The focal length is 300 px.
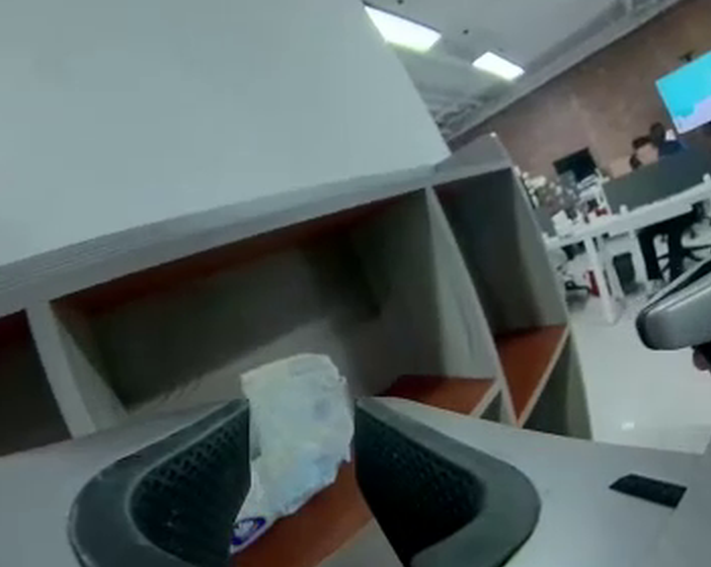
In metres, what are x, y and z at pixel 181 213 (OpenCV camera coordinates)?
(-0.167, -0.067, 0.260)

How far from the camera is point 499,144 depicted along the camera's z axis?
1.454 feet

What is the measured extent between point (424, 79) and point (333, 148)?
12.677ft

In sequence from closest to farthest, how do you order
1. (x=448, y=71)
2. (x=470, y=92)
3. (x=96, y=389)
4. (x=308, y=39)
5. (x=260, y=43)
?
(x=96, y=389) → (x=260, y=43) → (x=308, y=39) → (x=448, y=71) → (x=470, y=92)

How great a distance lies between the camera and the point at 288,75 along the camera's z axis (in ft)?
1.24

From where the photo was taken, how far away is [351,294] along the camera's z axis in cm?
37.6

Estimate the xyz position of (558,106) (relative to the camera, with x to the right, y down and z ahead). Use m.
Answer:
(3.275, -2.629, 4.032)

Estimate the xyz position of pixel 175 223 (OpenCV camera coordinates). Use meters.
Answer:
(-0.172, -0.056, 0.257)

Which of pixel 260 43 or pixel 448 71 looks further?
pixel 448 71

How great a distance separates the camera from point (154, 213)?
0.24 m

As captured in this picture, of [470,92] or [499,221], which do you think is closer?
[499,221]

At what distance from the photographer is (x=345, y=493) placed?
0.724 ft

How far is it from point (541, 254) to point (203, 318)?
1.606 feet

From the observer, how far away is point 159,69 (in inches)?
10.20

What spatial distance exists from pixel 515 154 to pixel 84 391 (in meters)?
5.83

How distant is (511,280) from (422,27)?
206.3 cm

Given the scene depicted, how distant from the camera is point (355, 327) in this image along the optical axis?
14.63 inches

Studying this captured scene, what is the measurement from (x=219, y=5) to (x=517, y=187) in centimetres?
54.3

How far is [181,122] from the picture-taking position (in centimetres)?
27.1

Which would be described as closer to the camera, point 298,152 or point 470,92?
point 298,152

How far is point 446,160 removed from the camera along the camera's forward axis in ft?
1.69

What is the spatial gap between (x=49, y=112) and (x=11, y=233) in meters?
0.14

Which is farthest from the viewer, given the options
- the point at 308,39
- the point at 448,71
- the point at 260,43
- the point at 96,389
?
the point at 448,71
